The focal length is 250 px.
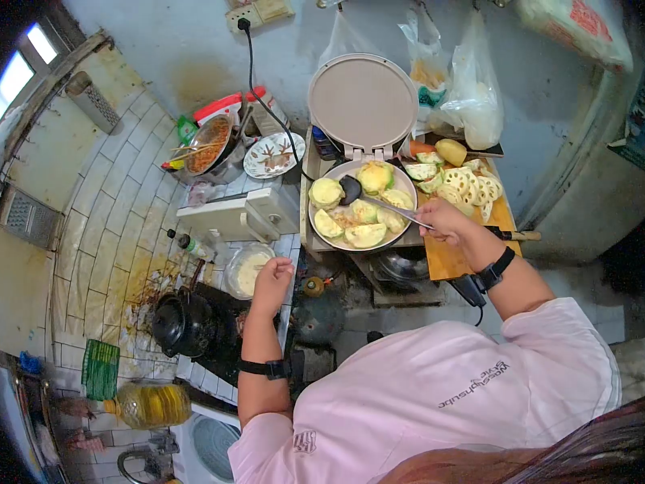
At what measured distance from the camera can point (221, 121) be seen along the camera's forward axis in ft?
2.232

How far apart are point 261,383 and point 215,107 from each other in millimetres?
816

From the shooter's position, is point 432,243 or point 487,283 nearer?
point 487,283

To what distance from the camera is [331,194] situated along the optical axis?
2.069 ft

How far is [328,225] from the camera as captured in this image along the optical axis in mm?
603

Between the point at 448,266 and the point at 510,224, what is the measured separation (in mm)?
219

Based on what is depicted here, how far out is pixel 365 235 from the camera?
1.863ft

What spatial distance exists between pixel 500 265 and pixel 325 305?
901mm

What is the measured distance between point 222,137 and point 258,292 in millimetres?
549

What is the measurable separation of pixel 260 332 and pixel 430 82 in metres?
0.690

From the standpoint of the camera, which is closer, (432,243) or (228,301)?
(432,243)

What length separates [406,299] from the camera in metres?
1.290

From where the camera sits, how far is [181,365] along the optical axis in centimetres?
76.9

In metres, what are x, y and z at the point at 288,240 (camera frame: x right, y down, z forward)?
(-0.121, -0.007, 0.882)

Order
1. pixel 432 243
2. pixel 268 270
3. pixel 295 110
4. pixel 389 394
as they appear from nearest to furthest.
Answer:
pixel 389 394, pixel 268 270, pixel 432 243, pixel 295 110

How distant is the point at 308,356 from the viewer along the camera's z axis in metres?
1.062

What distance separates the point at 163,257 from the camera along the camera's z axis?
786mm

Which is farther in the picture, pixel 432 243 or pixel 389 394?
pixel 432 243

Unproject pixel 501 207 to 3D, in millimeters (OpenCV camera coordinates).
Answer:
(473, -99, 531)

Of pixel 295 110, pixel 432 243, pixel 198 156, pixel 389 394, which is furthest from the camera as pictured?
pixel 295 110

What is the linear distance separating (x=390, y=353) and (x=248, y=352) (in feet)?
0.817

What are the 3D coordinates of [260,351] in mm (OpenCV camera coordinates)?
(-112, 192, 399)

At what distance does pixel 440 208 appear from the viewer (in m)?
0.427
